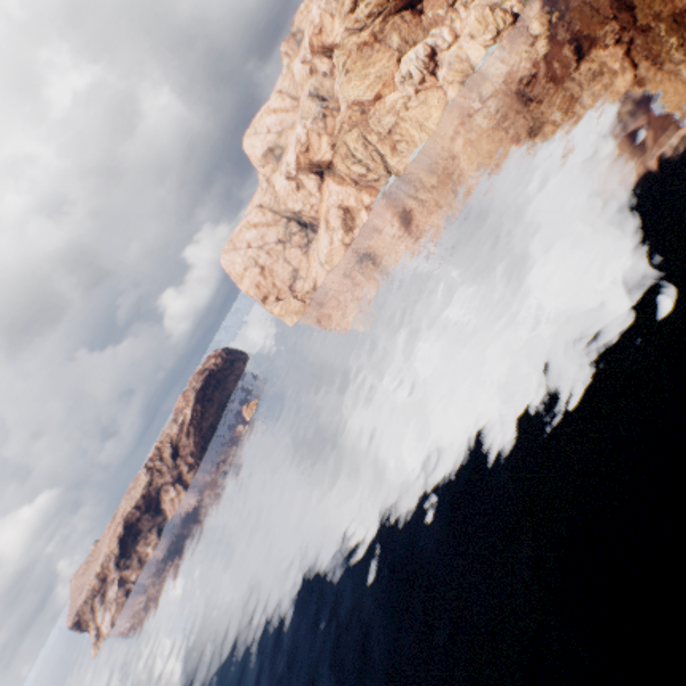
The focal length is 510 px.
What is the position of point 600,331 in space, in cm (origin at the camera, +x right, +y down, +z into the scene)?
(1949, -91, 3707)

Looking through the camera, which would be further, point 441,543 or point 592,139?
point 592,139

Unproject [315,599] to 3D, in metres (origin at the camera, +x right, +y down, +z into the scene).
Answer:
(-2.56, 27.30, 59.10)

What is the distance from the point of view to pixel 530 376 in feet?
139

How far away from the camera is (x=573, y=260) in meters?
43.8

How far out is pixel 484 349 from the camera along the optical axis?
1996 inches

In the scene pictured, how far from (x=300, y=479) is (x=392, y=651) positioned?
132 ft

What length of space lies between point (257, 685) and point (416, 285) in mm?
52609

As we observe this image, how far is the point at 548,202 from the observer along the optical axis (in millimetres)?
52144

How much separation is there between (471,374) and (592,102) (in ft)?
112

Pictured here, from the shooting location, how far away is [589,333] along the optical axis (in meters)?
38.1

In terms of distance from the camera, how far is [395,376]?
67.4 meters

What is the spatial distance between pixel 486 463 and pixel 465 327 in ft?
59.3

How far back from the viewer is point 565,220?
47.7m

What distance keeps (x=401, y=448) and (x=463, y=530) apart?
16.1m

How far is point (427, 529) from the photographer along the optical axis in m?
46.2

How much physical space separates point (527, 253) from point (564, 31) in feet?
147

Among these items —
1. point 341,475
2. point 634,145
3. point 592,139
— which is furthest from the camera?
point 341,475

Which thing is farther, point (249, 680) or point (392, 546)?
point (249, 680)

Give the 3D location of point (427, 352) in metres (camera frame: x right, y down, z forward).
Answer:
(10.55, 0.94, 62.16)

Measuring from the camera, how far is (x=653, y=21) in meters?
49.2

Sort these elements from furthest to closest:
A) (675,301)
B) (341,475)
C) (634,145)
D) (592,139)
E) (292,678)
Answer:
(341,475), (292,678), (592,139), (634,145), (675,301)

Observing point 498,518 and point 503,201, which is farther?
point 503,201
